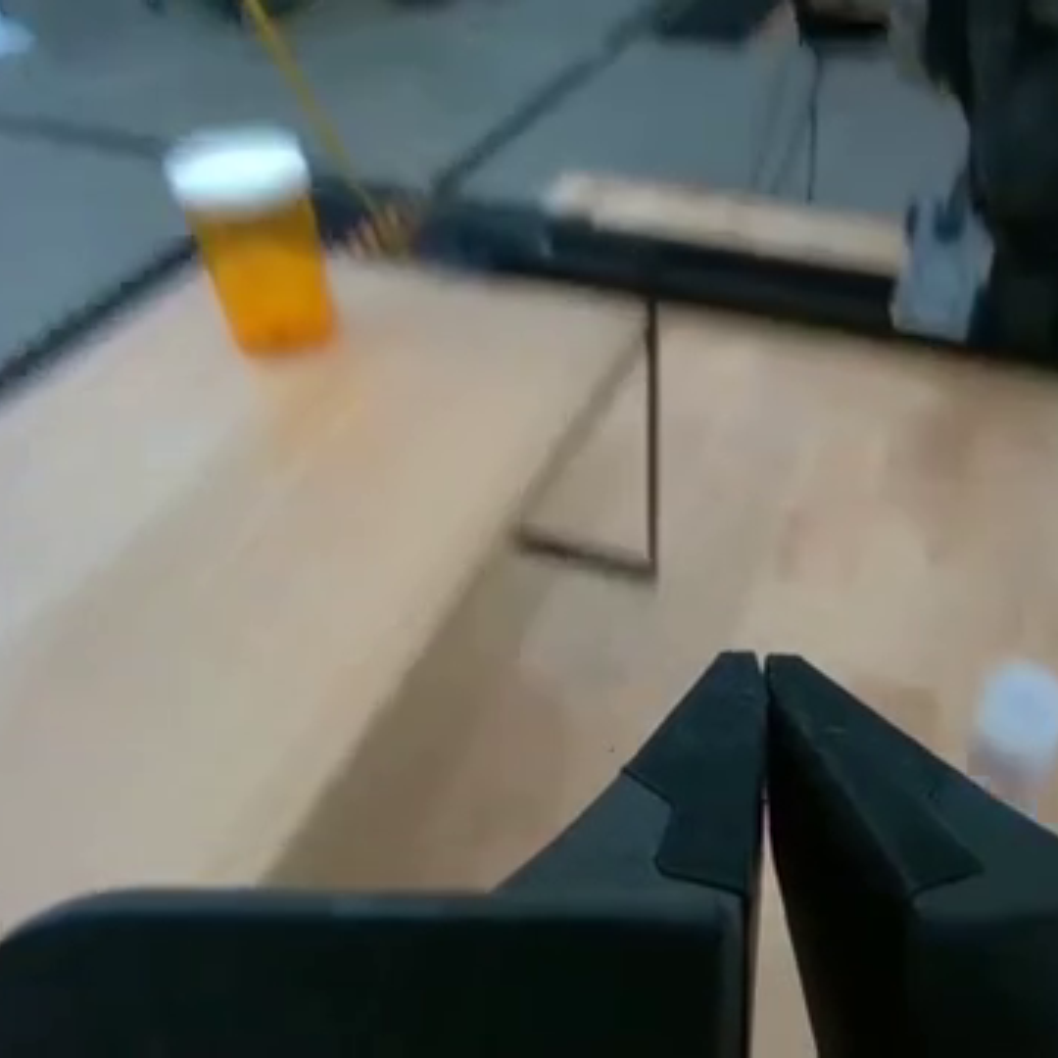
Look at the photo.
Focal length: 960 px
Please say whether the orange bottle located at <239, 166> is narrow enough for gripper fingers that open to 70mm. Answer yes or no.
yes
For the white bottle located at <1024, 709> to end up at the orange bottle located at <239, 166>, does it shift right or left?
left
Is the white bottle located at <1024, 709> down or up from the orange bottle located at <239, 166>, going by the image?
down
